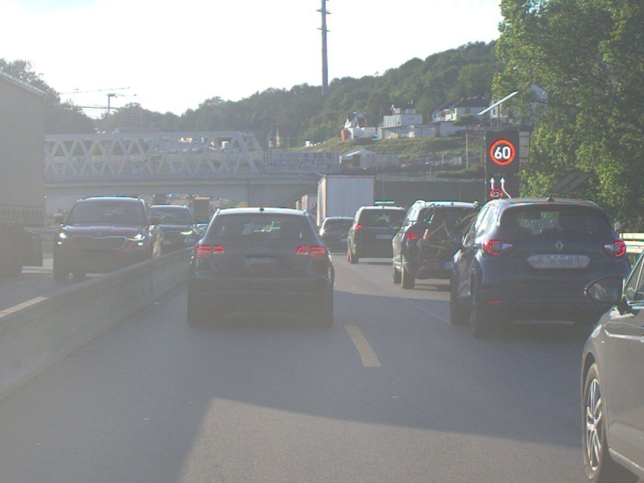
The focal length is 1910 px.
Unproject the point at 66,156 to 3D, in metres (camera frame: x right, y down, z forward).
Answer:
(-5.76, -1.90, 42.88)

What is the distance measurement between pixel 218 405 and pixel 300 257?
7.44 meters

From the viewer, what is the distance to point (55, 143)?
135 feet

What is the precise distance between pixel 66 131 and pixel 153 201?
17.8 ft

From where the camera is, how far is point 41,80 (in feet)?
128

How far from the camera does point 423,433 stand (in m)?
12.3

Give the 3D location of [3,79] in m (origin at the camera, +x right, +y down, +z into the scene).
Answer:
(-5.86, -2.97, 34.93)

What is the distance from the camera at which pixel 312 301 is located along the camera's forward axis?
69.0ft

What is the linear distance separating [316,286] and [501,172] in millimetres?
55076

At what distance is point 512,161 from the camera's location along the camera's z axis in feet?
248

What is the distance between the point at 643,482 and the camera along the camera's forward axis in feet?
29.9

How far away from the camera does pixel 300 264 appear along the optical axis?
68.2ft

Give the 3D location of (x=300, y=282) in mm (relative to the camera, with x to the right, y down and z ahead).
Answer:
(-234, 445, 20917)

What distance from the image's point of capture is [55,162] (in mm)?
41077

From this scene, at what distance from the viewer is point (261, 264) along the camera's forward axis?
21.2m
